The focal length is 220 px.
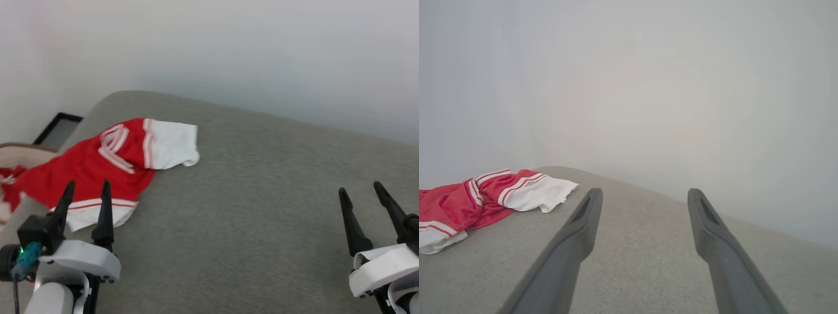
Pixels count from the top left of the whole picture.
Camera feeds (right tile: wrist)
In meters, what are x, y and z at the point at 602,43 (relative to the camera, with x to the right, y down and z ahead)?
(-0.072, -0.311, 0.593)

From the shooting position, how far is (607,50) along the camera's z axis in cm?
58.8

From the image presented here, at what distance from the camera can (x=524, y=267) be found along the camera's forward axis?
29.9 centimetres

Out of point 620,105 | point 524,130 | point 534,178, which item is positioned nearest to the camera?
point 534,178

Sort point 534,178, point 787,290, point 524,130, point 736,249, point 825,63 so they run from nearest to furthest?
point 736,249 < point 787,290 < point 825,63 < point 534,178 < point 524,130

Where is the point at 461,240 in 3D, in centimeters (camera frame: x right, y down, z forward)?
(-27.2, 13.7, 35.8)

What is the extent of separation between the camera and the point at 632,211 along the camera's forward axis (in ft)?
1.346

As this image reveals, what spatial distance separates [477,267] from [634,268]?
21.9 centimetres

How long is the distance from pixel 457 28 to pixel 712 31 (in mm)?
819

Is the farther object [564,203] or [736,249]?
[564,203]

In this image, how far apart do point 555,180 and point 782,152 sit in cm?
49.9

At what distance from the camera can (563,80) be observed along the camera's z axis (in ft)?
2.410

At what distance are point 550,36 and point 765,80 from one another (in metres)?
0.642

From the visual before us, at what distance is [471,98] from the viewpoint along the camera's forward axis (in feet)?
2.672

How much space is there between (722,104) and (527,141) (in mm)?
862

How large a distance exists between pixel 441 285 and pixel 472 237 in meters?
0.086

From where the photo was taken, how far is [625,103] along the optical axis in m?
0.622

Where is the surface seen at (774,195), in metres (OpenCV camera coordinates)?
(0.337, 0.090, 0.474)

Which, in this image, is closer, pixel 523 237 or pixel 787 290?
pixel 787 290

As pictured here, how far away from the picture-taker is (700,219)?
83 mm

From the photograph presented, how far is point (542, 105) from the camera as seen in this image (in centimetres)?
85.4

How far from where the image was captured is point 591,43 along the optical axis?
2.011ft
